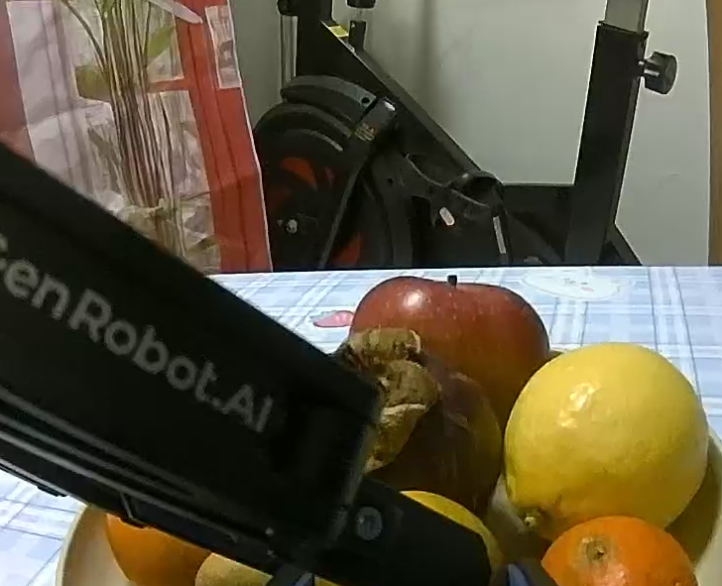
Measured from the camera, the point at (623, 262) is 109cm away.
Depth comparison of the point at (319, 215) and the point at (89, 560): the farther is the point at (319, 215).
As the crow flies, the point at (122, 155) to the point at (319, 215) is 40cm.
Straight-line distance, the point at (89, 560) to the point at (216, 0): 120cm.
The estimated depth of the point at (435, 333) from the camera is 24cm.
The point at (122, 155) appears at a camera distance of 116cm.
